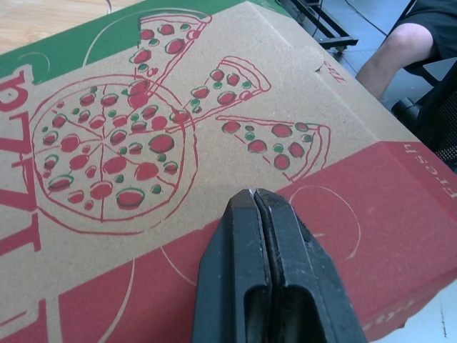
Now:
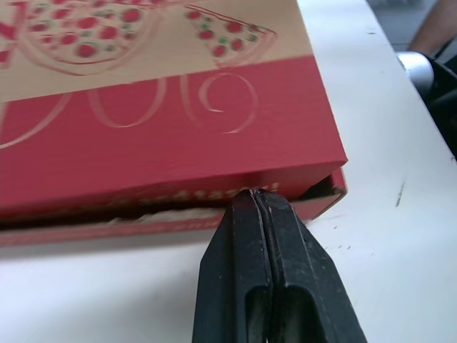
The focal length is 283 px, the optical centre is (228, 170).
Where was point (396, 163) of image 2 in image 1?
hidden
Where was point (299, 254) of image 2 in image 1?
on the gripper
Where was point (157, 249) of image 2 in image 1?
out of view
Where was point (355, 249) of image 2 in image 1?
out of view
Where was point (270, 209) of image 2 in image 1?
on the gripper
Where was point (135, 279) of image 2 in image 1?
out of view
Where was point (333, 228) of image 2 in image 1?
out of view
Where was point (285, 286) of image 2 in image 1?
on the gripper
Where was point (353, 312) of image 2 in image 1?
on the gripper
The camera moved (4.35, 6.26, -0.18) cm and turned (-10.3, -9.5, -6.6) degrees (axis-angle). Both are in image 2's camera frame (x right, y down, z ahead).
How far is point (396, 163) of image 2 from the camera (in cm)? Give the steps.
Match in image 1: hidden, so can't triangulate
Depth ≈ 18.1 cm
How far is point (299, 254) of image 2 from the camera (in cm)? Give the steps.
Match in image 1: it moves with the camera, so can't triangulate
Depth ≈ 6.3 cm
